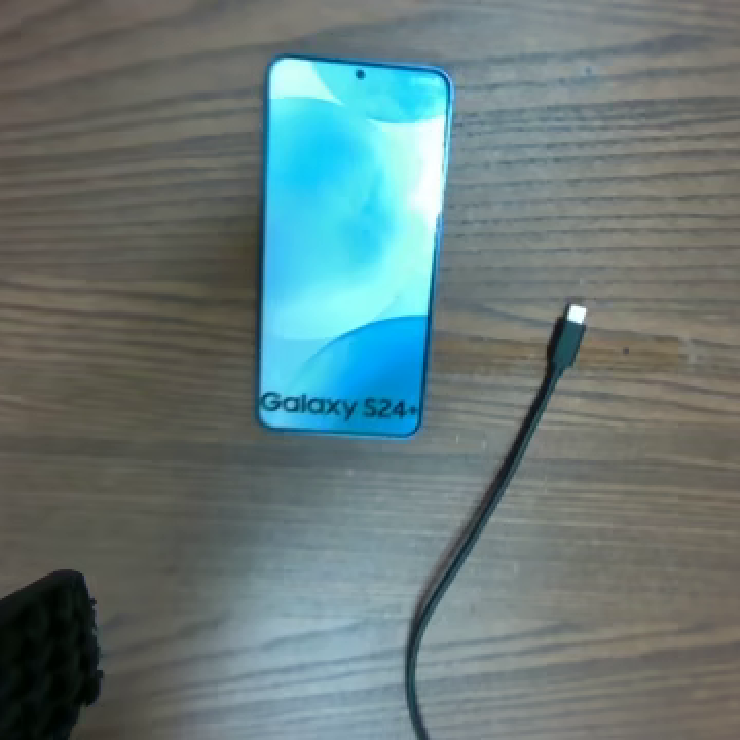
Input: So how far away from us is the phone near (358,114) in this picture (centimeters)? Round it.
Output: Its depth is about 27 centimeters.
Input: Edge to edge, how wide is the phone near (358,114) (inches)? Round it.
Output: Somewhere near 3 inches.
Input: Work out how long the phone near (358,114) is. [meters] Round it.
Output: It's 0.15 meters long.
